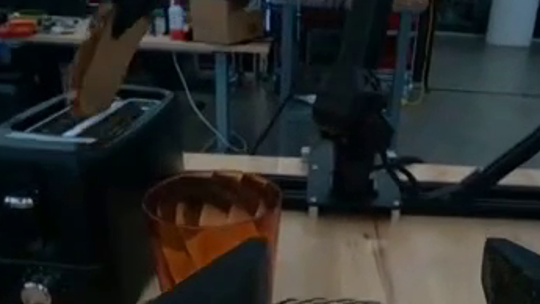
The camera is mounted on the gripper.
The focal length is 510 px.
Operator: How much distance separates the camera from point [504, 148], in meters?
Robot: 3.245 meters
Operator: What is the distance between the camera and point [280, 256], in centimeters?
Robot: 57.1 centimeters
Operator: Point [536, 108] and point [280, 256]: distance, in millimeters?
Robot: 4292 millimeters
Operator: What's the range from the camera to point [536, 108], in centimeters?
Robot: 416.1 centimeters
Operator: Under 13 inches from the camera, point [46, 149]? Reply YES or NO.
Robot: NO
